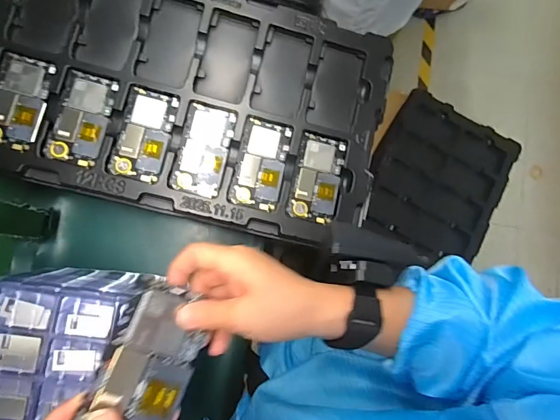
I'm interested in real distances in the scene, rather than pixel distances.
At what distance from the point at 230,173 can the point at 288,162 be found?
0.085 metres

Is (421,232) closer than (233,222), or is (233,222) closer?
(233,222)

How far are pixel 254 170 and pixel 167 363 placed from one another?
309 mm

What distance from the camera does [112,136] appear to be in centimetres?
50.3

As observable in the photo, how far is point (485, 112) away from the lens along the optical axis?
4.974ft

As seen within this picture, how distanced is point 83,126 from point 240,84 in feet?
0.732

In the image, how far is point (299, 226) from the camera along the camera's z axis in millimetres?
531

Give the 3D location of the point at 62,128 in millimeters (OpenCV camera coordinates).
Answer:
(-290, -108, 492)

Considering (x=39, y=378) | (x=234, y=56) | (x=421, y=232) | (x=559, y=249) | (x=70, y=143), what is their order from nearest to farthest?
(x=39, y=378), (x=70, y=143), (x=234, y=56), (x=421, y=232), (x=559, y=249)

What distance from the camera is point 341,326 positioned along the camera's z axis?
26.7 centimetres

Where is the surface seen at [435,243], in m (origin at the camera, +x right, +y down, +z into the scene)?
(0.396, 0.087, 0.963)

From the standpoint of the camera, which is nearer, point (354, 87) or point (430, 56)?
point (354, 87)

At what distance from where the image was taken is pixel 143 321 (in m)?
0.274

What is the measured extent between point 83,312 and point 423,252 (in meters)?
0.797

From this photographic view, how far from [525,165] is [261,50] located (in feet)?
4.594

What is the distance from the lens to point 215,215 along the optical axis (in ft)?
1.676

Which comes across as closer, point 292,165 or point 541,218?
point 292,165

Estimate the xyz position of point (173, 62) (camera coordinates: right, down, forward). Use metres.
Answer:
(-0.158, -0.219, 0.549)

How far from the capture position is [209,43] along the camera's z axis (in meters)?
0.545

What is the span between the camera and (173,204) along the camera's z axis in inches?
19.83

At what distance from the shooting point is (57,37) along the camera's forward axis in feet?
1.725

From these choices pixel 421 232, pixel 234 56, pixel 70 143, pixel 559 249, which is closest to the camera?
pixel 70 143

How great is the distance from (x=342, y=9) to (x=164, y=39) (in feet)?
1.278
